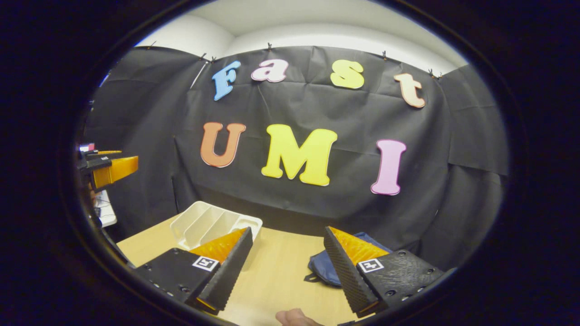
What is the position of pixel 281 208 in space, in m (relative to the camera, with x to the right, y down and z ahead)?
(-0.025, 0.189, 0.789)

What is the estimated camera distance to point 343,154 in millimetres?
693

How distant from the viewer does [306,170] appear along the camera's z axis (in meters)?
0.757

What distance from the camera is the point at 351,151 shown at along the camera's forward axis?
2.229 feet

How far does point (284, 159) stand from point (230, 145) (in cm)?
34.1

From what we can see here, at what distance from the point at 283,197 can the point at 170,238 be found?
2.252ft

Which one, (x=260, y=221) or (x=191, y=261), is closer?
(x=191, y=261)

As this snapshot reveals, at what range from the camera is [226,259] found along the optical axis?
81 millimetres

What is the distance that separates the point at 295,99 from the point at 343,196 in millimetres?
644

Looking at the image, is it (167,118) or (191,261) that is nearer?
(191,261)

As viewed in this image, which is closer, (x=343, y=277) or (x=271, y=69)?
(x=343, y=277)

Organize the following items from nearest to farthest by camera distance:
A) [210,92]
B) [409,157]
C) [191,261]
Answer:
1. [191,261]
2. [409,157]
3. [210,92]

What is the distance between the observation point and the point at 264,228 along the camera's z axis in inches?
33.17

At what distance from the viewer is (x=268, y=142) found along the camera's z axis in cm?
79.8

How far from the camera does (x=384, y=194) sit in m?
0.643

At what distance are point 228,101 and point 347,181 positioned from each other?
91.2 cm

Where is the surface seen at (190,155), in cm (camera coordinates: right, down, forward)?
(-61.4, -15.8, 81.1)

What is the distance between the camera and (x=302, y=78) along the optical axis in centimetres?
69.4

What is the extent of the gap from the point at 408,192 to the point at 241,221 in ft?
2.775

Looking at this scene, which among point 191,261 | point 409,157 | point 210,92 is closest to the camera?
point 191,261

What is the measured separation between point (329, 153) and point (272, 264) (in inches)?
25.76

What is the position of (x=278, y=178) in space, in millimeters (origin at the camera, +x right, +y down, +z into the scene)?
(-40, 6, 806)

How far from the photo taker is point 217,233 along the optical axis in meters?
0.527
